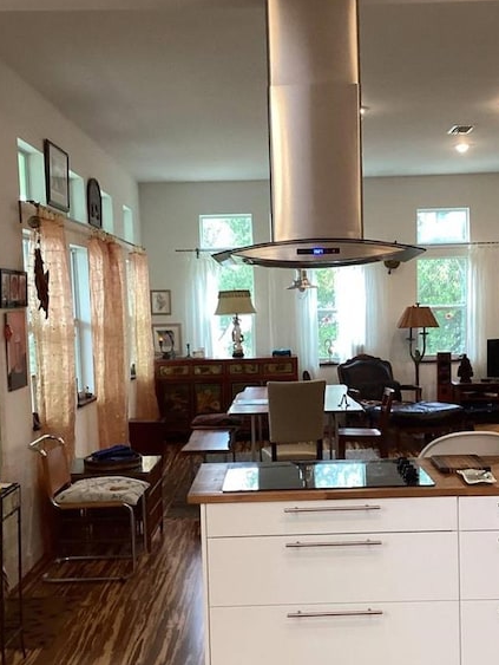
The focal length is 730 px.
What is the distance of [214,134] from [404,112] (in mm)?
1583

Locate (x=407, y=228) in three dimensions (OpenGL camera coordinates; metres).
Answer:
(1.86, 1.21, -8.60)

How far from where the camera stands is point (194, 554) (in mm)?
4399

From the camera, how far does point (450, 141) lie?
6761 mm

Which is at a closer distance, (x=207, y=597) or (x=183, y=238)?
(x=207, y=597)

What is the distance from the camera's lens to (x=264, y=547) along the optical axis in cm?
244

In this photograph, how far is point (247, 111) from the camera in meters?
5.57

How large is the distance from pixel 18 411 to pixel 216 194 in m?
5.04

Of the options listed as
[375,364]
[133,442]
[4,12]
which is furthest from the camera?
[375,364]

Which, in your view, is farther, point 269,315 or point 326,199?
point 269,315

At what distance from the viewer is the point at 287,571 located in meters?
2.44

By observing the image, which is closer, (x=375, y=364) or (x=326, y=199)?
(x=326, y=199)

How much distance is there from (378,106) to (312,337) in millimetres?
3456

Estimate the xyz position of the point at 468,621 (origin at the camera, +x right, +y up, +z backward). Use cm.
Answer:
(75, -99, -241)

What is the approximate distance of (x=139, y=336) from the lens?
24.5 ft

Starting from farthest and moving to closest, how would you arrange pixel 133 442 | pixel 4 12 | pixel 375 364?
pixel 375 364
pixel 133 442
pixel 4 12

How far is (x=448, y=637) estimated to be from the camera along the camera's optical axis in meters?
2.41

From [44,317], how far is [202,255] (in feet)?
13.6

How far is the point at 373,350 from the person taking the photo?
8.57m

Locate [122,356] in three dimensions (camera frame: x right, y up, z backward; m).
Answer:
(-1.10, -0.21, -6.42)

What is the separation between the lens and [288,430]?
5.10 meters

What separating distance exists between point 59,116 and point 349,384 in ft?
13.7

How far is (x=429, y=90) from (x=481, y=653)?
3913mm
